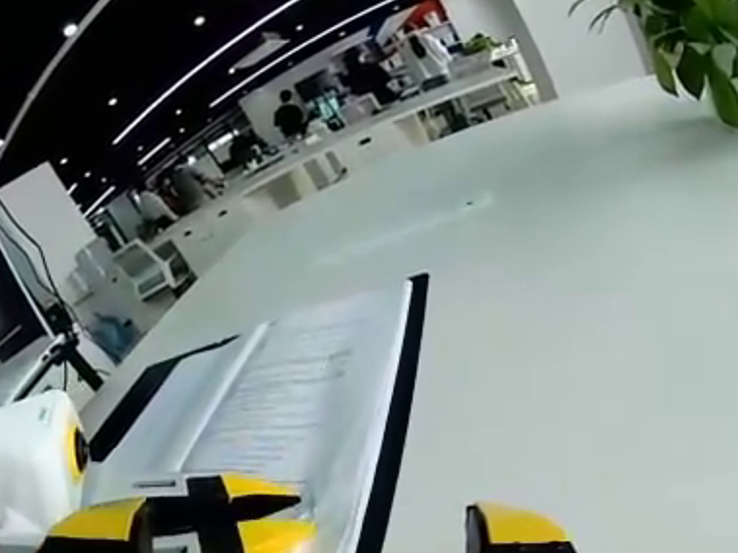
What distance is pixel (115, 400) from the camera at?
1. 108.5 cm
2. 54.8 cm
2
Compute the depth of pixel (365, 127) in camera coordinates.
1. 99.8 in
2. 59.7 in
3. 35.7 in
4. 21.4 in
1
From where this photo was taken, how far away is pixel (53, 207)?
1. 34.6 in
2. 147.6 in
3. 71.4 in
2
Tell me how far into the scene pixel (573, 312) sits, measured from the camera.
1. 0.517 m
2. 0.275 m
2
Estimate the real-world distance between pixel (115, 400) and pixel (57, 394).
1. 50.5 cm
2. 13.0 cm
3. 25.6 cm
1
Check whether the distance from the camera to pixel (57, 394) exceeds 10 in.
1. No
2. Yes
1
